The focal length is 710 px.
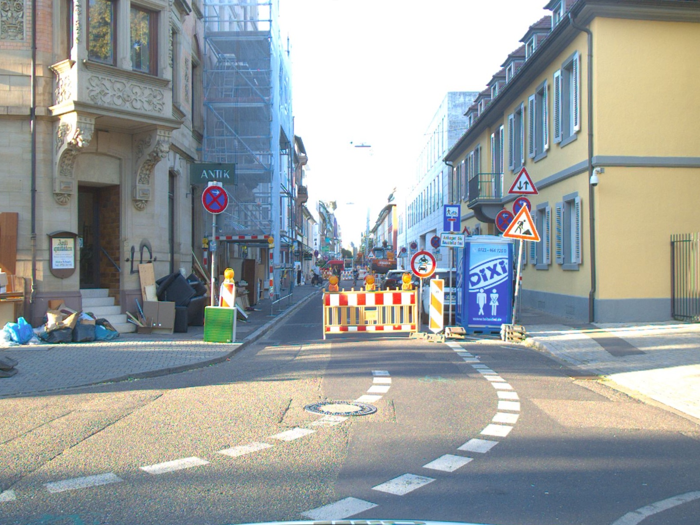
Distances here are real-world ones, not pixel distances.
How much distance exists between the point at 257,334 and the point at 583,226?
31.2 ft

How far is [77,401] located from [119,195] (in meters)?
8.89

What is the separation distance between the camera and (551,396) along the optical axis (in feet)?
28.8

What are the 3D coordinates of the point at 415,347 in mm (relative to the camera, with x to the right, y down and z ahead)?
(1277, 1569, 13766)

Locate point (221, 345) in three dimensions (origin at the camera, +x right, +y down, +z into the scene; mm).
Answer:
(-2543, 1564, 13864)

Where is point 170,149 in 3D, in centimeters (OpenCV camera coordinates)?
(-410, -245, 1602)

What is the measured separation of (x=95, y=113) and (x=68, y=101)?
0.66 meters

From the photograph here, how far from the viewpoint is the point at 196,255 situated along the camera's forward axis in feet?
69.9

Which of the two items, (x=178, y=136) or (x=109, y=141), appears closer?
(x=109, y=141)

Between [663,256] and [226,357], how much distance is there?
40.4 ft

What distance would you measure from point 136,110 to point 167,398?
8.66 meters

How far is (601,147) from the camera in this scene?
727 inches

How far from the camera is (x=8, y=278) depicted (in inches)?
557

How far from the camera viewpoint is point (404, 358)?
12.1m

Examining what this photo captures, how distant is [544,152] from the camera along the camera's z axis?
2342cm

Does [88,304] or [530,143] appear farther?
[530,143]

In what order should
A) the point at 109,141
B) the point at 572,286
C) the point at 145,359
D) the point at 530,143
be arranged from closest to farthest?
the point at 145,359, the point at 109,141, the point at 572,286, the point at 530,143

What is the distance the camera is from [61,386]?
9.14m

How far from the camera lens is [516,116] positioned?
2747 centimetres

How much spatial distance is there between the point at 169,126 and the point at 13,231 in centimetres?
396

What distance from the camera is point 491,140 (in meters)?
32.7

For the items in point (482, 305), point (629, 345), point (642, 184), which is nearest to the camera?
point (629, 345)

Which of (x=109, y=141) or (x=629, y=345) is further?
(x=109, y=141)
